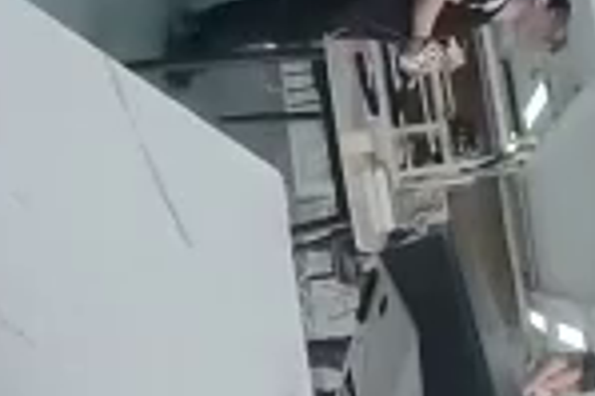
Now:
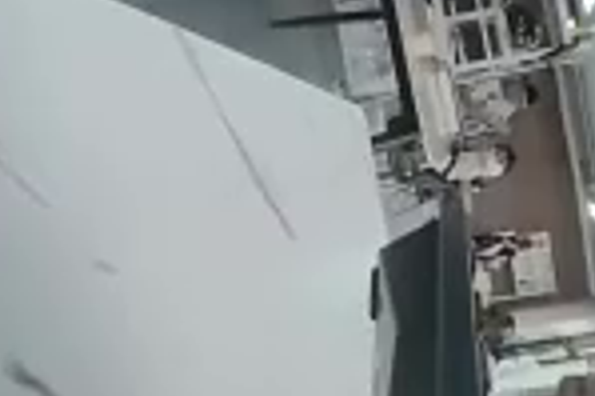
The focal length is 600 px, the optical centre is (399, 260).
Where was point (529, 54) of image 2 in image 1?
[469, 161]
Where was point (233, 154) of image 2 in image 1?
[146, 167]
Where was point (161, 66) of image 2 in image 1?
[93, 82]
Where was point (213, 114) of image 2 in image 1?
[132, 131]
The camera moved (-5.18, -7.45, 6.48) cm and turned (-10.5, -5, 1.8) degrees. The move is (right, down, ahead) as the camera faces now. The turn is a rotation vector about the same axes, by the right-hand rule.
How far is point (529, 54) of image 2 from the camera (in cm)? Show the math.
Match in image 1: (469, 161)
Lens distortion: too large to triangulate
Estimated depth ~ 389.4 cm
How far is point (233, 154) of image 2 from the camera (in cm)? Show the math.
Match in image 1: (146, 167)
Lens distortion: too large to triangulate
Estimated depth ~ 33.9 cm
